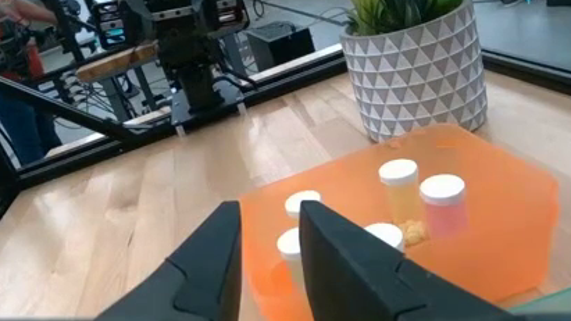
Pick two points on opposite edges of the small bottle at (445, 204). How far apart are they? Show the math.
Physical size ≈ 2.3 cm
Edges: (426, 208), (464, 201)
Size in the image = √((464 − 426)² + (208 − 201)²) = 39 px
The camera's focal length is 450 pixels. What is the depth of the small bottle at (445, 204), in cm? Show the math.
Distance = focal length × physical size / size in the image = 450 × 2.3 / 39 = 26.5 cm
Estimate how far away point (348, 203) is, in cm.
36.3
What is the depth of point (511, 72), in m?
0.54
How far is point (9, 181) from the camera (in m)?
0.76
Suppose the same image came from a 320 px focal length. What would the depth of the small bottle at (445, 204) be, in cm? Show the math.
Distance = focal length × physical size / size in the image = 320 × 2.3 / 39 = 18.9 cm
